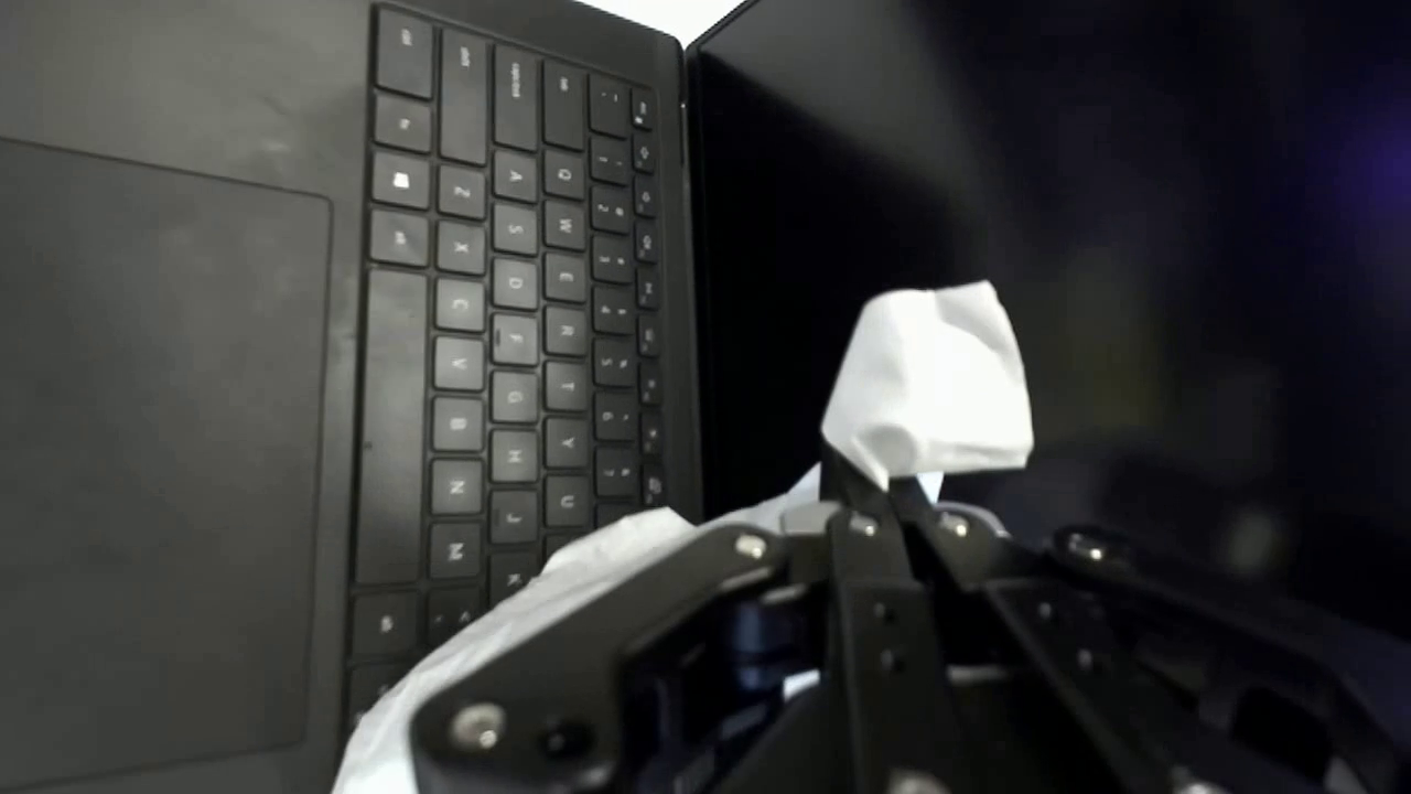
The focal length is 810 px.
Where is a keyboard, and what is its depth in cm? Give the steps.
Location: (512, 285)
Opposite edges: (361, 367), (661, 379)
Size in pixels = sqrt((661 - 361)**2 + (379 - 367)**2) = 300 px
Physical size ~ 10.0 cm
Distance from the camera = focal length * physical size / size in pixels = 810 * 10.0 / 300 = 27.0 cm
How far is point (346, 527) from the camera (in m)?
0.23
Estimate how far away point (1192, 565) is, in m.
0.12
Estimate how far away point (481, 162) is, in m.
0.27
